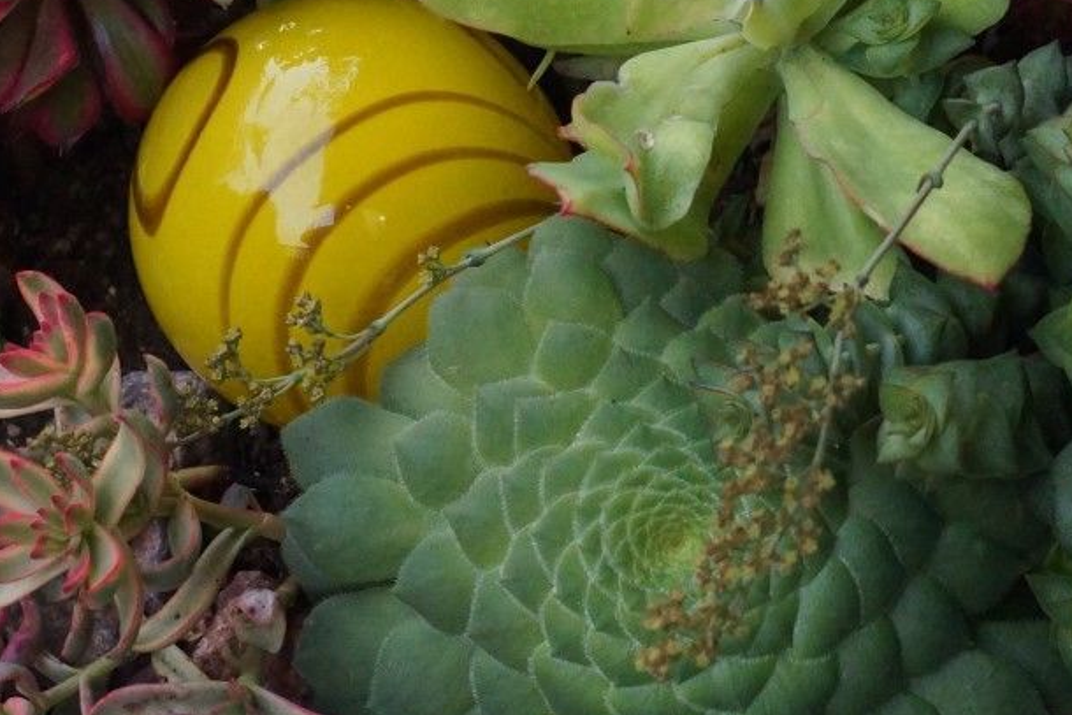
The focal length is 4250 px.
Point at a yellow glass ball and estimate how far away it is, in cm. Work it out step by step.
Location: (329, 174)
Edge pixels: (146, 283), (515, 67)
Size in pixels = √((515 - 146)² + (283 - 67)²) = 428 px
True size ≈ 10.7 cm
Distance from the camera = focal length · true size / size in pixels = 4250 · 10.7 / 428 = 106.2 cm
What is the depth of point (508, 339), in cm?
101.8
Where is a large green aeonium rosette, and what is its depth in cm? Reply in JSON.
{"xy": [550, 636], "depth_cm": 98.8}
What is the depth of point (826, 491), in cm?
97.7
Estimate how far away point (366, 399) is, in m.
1.056
